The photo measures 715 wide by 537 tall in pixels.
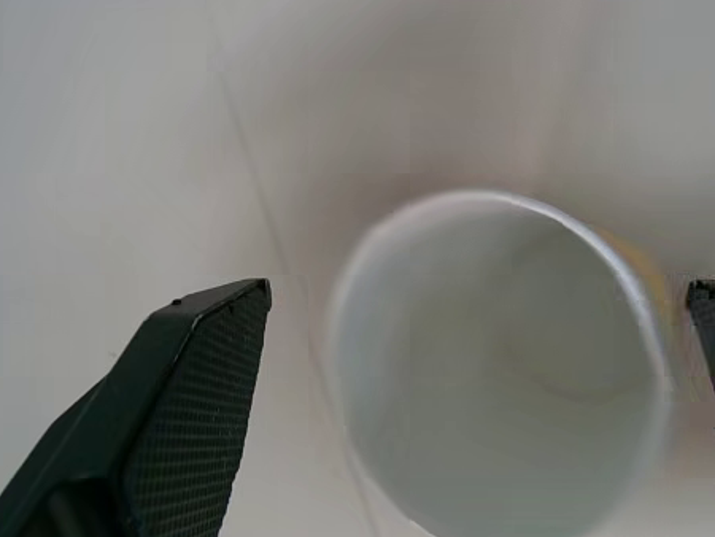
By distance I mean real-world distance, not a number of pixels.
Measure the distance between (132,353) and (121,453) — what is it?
14mm

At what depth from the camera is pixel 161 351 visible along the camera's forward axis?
0.07m

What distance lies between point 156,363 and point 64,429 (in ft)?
0.04

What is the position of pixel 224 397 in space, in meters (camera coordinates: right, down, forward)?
(-0.018, 0.017, 0.086)

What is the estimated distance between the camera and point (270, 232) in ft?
0.88

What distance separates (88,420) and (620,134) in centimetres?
16.9

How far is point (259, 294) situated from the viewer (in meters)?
0.10

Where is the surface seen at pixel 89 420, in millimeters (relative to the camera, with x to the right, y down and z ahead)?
(-26, 15, 64)

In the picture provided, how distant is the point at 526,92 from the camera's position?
0.651 ft

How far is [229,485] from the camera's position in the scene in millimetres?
88

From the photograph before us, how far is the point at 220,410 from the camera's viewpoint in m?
0.08

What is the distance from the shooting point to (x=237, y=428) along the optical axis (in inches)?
3.59

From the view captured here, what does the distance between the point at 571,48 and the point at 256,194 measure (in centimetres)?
14.3

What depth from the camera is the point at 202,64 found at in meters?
0.29

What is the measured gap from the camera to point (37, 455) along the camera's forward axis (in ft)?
0.20

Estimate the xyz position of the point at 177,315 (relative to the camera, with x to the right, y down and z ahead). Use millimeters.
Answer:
(-22, 6, 78)
